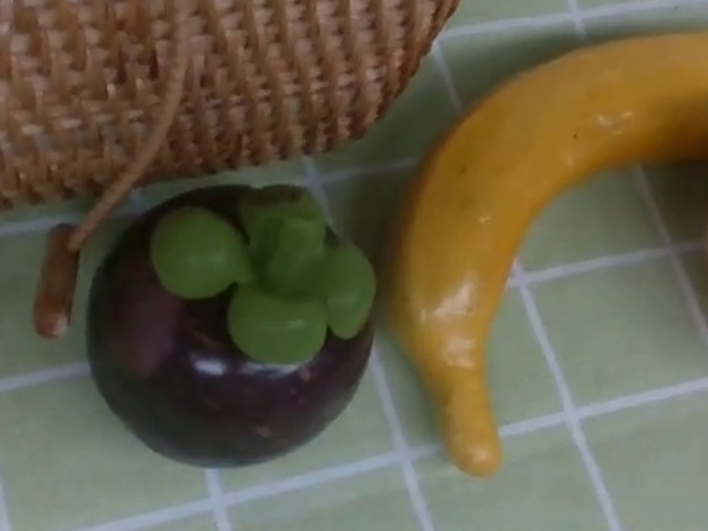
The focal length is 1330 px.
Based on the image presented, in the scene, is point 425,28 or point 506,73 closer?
point 425,28

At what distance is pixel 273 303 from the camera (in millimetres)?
267

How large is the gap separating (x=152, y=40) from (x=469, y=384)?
4.44 inches

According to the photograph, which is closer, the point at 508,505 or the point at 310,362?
the point at 310,362

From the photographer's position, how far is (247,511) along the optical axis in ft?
1.028

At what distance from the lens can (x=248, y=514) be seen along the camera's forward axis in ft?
1.027

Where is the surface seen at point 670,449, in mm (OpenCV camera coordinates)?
(83, 48, 351)

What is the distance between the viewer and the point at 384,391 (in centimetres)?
33.6

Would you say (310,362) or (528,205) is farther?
(528,205)

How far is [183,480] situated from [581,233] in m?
0.135

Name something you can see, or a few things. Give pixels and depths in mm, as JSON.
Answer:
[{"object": "mangosteen", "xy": [216, 360], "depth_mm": 270}]

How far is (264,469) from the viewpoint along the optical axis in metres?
0.319

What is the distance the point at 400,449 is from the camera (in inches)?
13.01

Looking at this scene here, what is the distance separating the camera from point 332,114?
1.027 feet

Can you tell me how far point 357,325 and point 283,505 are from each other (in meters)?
0.059

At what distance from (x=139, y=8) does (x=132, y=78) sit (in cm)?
2.4

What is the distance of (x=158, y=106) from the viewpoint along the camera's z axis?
0.926ft

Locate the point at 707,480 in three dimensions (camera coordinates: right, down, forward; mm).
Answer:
(92, 56, 349)
